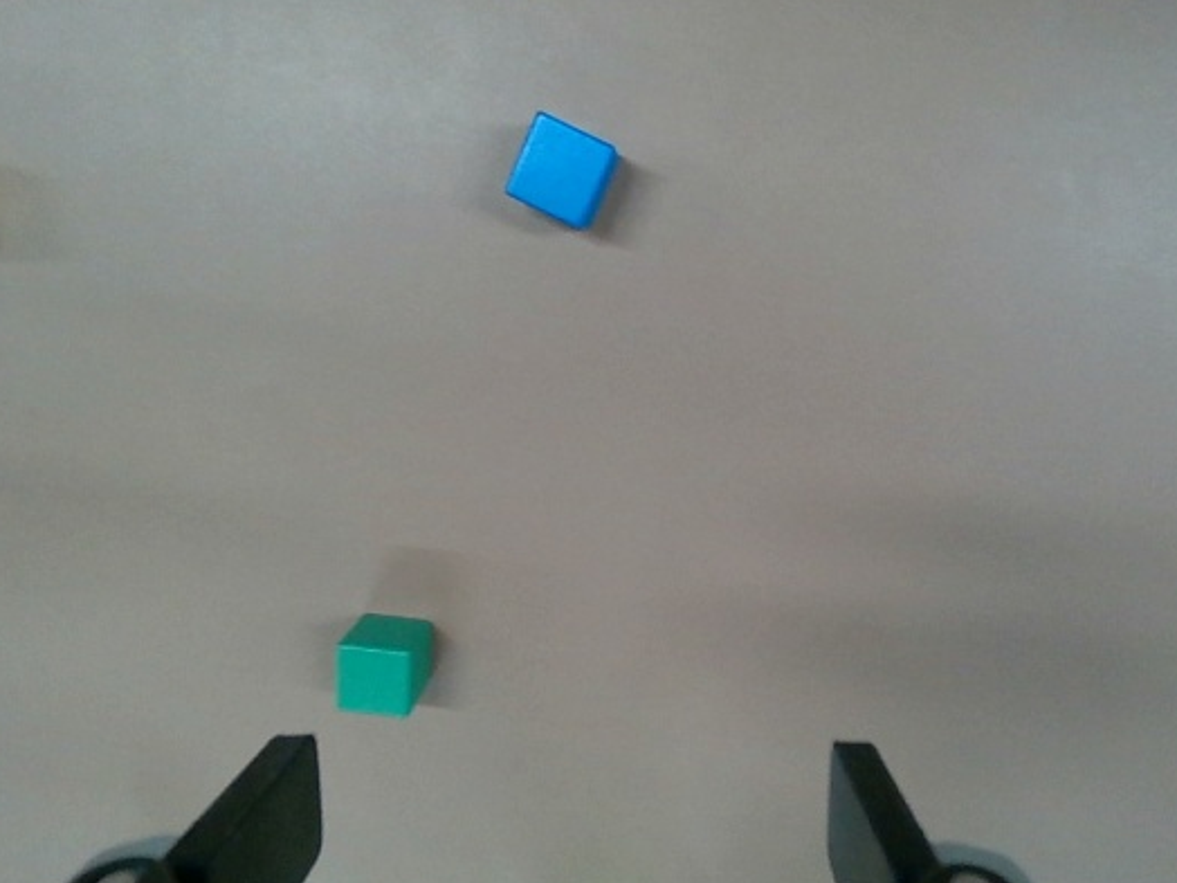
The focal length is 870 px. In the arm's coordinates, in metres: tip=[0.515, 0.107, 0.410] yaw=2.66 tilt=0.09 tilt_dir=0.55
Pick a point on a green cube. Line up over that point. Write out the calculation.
Green cube: pixel (382, 657)
Spot straight below the gripper: (648, 413)
Error right in the picture ≈ -0.174 m
Error up in the picture ≈ -0.154 m
Picture right, in the arm's axes = (cos(yaw), sin(yaw)) = (cos(2.66), sin(2.66)) = (-0.886, 0.463)
Picture up, in the arm's axes = (-sin(yaw), cos(yaw)) = (-0.463, -0.886)
Move = error right × picture right + error up × picture up = -0.174 × (-0.886, 0.463) + (-0.154) × (-0.463, -0.886) = (0.225, 0.056) m
Target = tip + move = (0.515, 0.107) + (0.225, 0.056) = (0.740, 0.163) m
Length of the move = √(0.225² + 0.056²) = 0.232 m
Already lined up (within 0.02 m)? 0.232 ≥ 0.02, so no
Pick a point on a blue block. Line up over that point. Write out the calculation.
Blue block: pixel (562, 171)
Spot straight below the gripper: (648, 413)
Error right in the picture ≈ -0.046 m
Error up in the picture ≈ 0.147 m
Picture right, in the arm's axes = (cos(yaw), sin(yaw)) = (cos(2.66), sin(2.66)) = (-0.886, 0.463)
Picture up, in the arm's axes = (-sin(yaw), cos(yaw)) = (-0.463, -0.886)
Move = error right × picture right + error up × picture up = -0.046 × (-0.886, 0.463) + 0.147 × (-0.463, -0.886) = (-0.027, -0.152) m
Target = tip + move = (0.515, 0.107) + (-0.027, -0.152) = (0.488, -0.045) m
Length of the move = √((-0.027)² + (-0.152)²) = 0.154 m
Already lined up (within 0.02 m)? 0.154 ≥ 0.02, so no
